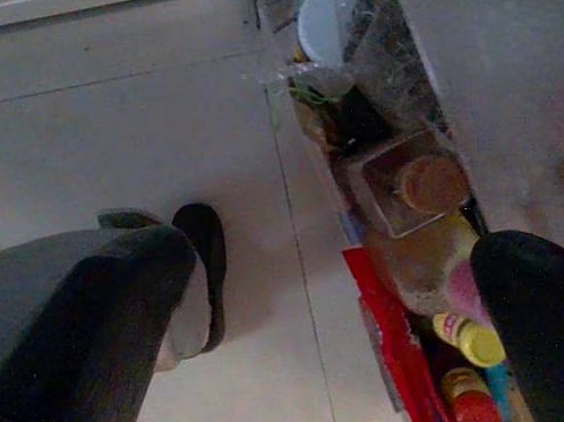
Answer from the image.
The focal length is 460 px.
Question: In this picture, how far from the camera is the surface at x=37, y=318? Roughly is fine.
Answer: 65 mm

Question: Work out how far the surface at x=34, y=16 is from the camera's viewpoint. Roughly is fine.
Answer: 587 mm

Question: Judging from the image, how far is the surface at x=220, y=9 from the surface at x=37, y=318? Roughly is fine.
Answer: 605 mm

